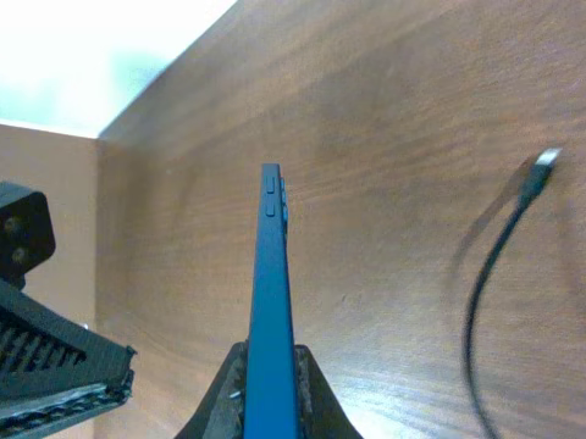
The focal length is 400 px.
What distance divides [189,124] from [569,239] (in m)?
0.45

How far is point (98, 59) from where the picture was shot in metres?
0.56

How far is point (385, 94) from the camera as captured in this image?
289 mm

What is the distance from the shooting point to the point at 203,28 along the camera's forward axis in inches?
19.92

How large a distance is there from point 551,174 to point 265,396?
0.20 meters

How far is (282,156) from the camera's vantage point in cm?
37.4

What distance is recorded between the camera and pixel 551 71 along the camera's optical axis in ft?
0.69

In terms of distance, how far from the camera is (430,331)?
25.3cm

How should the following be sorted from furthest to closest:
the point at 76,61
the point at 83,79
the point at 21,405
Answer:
1. the point at 83,79
2. the point at 76,61
3. the point at 21,405

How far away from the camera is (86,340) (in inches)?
5.63

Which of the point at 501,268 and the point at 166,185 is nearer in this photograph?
the point at 501,268

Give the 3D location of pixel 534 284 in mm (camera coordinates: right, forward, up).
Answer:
(126, 211, -34)

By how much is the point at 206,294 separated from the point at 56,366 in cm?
34.0

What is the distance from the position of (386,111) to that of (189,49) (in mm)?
366

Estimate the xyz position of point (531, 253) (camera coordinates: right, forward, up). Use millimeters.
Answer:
(126, 212, -18)

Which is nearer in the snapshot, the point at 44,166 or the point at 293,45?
the point at 293,45

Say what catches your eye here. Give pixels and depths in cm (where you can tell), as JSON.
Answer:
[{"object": "brown wooden table", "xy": [404, 98], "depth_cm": 27.7}, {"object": "slim black-framed smartphone", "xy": [271, 268], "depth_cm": 10.5}, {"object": "thin black charger cable", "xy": [532, 183]}]

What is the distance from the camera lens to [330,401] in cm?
6.7
